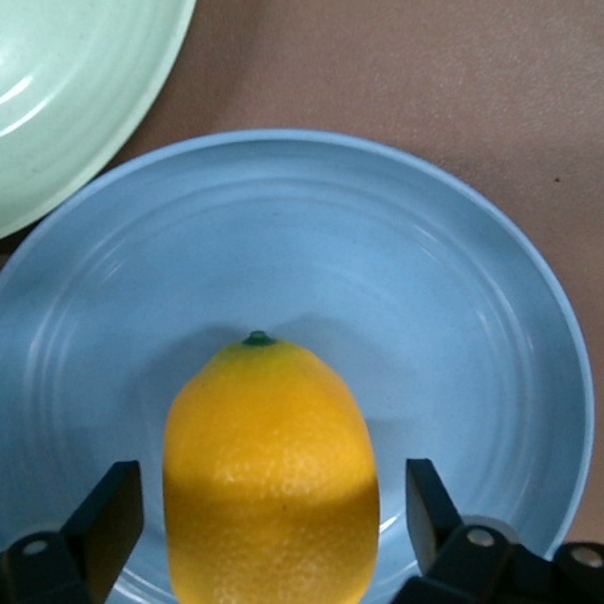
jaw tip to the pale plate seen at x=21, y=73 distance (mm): 140
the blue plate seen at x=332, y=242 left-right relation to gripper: right
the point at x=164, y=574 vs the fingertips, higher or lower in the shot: lower
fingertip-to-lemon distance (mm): 42
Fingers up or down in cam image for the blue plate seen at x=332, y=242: up
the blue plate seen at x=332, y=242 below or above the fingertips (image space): above
